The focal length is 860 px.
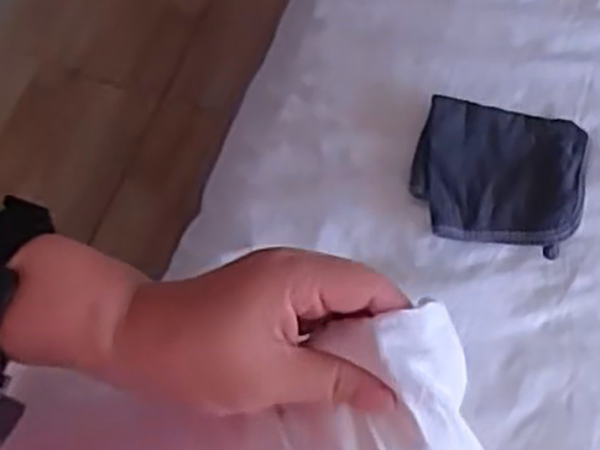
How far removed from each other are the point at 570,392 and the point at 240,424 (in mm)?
360

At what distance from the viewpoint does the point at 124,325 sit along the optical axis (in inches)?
15.89

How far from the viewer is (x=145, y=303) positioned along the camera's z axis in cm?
41.0

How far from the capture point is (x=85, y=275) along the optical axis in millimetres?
407

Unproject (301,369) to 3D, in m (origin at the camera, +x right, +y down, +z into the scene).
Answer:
(0.003, 0.064, 0.396)

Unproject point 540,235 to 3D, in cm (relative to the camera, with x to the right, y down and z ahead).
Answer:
(20.8, 1.0, 71.9)

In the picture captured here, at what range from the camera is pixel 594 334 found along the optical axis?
69.7cm

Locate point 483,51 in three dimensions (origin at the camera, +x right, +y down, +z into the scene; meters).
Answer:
(0.174, -0.166, 0.792)

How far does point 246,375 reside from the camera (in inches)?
15.25

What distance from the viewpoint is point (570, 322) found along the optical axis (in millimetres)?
707

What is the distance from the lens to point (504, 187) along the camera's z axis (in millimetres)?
730

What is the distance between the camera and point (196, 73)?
1.625 meters

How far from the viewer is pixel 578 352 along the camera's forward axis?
0.697m

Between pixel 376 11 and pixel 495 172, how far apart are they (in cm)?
21.8
